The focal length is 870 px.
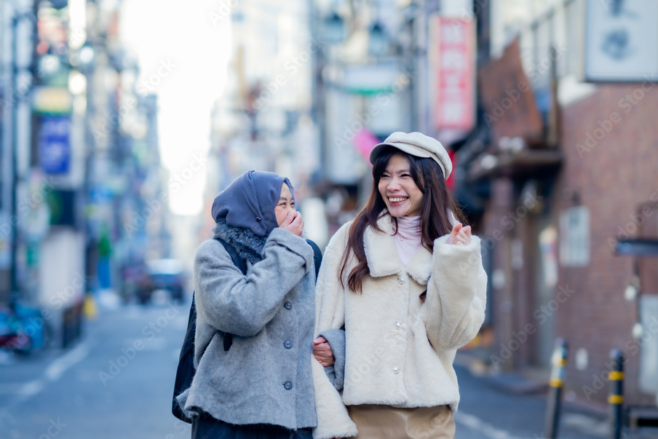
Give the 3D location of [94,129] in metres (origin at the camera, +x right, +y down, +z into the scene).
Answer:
(-12.83, -4.93, 47.63)

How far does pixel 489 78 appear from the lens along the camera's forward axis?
15282 mm

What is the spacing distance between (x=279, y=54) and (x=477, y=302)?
7586 cm

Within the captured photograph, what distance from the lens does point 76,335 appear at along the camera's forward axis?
21382 millimetres

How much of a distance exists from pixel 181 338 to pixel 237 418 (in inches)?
769

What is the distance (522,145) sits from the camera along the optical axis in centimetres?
1394

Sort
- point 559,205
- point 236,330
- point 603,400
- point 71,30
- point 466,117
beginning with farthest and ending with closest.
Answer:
point 71,30 > point 466,117 > point 559,205 > point 603,400 > point 236,330

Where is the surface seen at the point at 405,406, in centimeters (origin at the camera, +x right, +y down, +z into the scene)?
(29, 71, 330)

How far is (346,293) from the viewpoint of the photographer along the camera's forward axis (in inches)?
136

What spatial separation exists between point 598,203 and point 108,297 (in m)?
40.9

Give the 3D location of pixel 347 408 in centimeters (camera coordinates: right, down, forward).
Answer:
(7, 73, 338)

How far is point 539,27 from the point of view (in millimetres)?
14828

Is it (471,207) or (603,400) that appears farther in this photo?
(471,207)

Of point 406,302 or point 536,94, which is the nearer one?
point 406,302

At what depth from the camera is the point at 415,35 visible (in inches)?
980

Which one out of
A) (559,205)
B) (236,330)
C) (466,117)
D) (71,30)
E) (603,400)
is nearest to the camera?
(236,330)

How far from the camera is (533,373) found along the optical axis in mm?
14533

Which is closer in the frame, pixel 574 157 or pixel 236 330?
pixel 236 330

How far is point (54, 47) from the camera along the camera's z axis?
2562 centimetres

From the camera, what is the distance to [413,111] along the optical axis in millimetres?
24494

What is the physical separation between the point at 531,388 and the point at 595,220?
262 centimetres

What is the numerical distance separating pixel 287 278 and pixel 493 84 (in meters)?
12.7

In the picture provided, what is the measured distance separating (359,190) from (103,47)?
23.2 m
